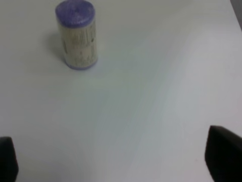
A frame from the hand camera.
Estimate the camera's range to the spot at pixel (x=83, y=12). Use millimetres.
Answer:
366 mm
What's the camera's distance to the spot at pixel (x=43, y=84)? Use millimetres.
Answer:
432 mm
Along the viewing direction, how far away is the roll at (x=77, y=35)? Use millimetres.
Answer:
377 mm
Where along the depth axis is the spot at pixel (x=67, y=62), counting from the camera? Use millimetres.
Answer:
446 mm
What's the z-distance of the spot at pixel (x=157, y=149) from the camera? Use millimetres.
Answer:
375 mm
